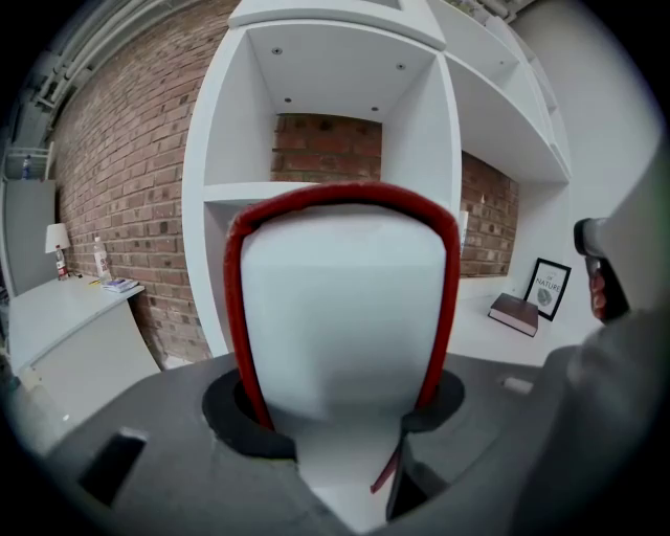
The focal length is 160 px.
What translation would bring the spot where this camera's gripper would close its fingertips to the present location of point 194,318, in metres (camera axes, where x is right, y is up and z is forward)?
(-0.549, -0.152, 0.358)

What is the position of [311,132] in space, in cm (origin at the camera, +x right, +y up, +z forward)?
(-6.7, 37.1, 36.1)

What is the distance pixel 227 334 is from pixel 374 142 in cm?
55.6

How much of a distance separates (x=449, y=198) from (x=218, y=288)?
28.0 centimetres

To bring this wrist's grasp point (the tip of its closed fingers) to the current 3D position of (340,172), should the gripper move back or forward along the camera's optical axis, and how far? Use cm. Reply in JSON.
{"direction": "forward", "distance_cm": 29.3}

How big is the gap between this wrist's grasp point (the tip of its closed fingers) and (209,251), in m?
0.158

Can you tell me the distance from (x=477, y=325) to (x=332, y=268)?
51.4 cm

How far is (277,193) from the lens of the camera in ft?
0.434

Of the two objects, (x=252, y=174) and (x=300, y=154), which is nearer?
(x=252, y=174)

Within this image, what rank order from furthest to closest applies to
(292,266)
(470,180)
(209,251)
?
(470,180), (209,251), (292,266)

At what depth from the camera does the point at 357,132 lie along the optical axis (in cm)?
37.4

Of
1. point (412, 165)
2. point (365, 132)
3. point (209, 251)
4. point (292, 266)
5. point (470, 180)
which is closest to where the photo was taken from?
point (292, 266)

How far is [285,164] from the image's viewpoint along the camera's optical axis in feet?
1.247

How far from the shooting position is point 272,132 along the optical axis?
0.891 feet

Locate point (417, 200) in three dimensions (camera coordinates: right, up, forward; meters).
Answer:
(0.027, 0.021, 0.047)

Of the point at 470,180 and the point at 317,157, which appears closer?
the point at 317,157

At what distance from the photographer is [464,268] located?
541 millimetres

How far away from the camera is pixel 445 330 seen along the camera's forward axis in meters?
0.048

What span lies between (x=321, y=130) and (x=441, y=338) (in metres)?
0.519

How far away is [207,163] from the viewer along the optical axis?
0.376 feet

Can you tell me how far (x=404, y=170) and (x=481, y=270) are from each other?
655 mm

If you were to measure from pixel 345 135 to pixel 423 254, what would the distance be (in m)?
0.492

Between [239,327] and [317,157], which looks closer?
[239,327]

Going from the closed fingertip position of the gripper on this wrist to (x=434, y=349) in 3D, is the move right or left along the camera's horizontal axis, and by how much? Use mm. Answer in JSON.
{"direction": "right", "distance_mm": 29}

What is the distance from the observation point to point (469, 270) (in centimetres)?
55.0

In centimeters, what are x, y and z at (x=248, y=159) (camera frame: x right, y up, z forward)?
(-13.4, 16.4, 19.9)

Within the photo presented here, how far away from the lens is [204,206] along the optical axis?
0.124 m
